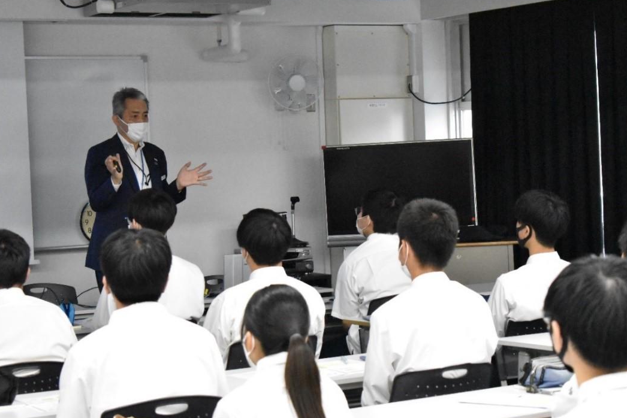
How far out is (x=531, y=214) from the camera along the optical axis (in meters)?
4.15

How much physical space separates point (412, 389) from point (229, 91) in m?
4.31

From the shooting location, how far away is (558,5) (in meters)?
6.30

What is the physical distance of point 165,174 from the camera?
5.50m

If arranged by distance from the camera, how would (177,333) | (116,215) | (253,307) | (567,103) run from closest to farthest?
(253,307)
(177,333)
(116,215)
(567,103)

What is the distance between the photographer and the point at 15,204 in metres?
5.95

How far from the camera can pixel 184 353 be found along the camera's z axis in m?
2.55

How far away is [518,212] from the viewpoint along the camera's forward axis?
4204 millimetres

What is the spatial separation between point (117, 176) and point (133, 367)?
2.64m

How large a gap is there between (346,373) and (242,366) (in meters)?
0.47

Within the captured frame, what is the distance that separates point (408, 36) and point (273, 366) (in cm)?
553

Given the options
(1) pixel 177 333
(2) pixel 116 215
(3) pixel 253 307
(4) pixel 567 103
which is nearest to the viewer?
(3) pixel 253 307

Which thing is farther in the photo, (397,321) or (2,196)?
(2,196)

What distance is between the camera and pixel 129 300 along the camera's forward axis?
259 cm

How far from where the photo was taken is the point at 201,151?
21.9 feet

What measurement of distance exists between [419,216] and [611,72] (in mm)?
3317

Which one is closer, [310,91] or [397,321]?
[397,321]

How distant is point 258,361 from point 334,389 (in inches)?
7.5

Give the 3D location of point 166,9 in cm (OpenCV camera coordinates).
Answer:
(-88, -120, 566)

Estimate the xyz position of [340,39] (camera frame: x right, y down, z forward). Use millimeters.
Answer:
(200, -1269, 7026)

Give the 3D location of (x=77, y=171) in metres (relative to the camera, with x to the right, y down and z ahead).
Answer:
(-1.56, -0.25, 6.23)

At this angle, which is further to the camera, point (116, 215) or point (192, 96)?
point (192, 96)

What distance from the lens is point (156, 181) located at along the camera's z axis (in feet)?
17.6
